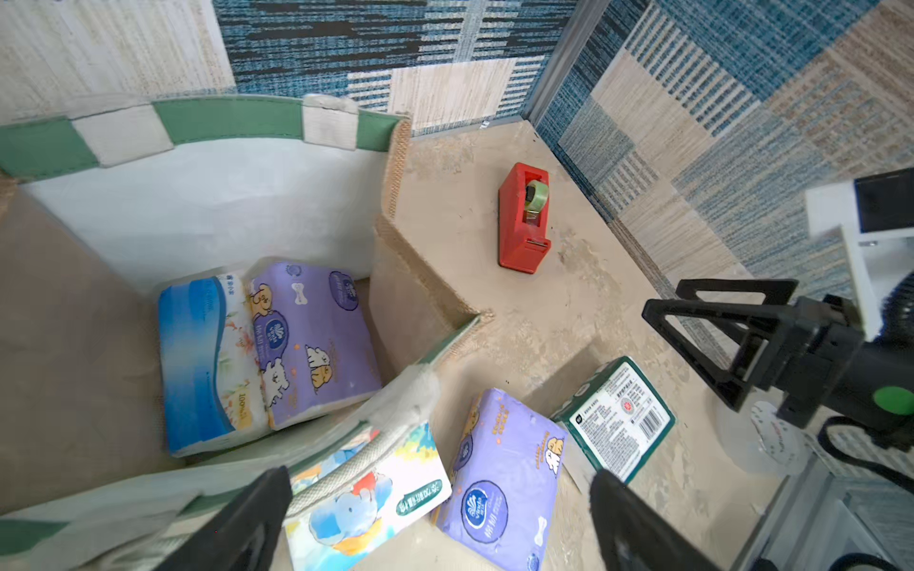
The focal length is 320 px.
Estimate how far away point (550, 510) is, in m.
0.316
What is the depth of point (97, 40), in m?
0.309
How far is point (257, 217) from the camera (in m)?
0.285
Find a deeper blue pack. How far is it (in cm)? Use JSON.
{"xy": [198, 366], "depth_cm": 26.4}
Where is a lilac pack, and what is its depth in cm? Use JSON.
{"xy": [311, 336], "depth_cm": 28.5}
